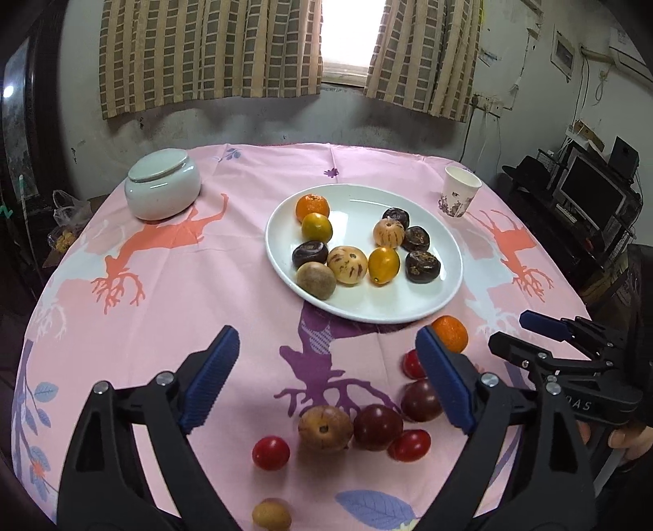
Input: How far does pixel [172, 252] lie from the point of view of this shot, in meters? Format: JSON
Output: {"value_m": 0.287}
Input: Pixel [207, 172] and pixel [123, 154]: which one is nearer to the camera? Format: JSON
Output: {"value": "pixel [207, 172]"}
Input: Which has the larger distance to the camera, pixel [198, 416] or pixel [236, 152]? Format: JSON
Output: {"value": "pixel [236, 152]"}
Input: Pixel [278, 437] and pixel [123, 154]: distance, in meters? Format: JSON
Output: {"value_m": 1.237}
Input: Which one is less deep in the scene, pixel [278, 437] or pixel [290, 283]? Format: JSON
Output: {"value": "pixel [278, 437]"}
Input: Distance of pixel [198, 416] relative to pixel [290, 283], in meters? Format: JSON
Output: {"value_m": 0.175}
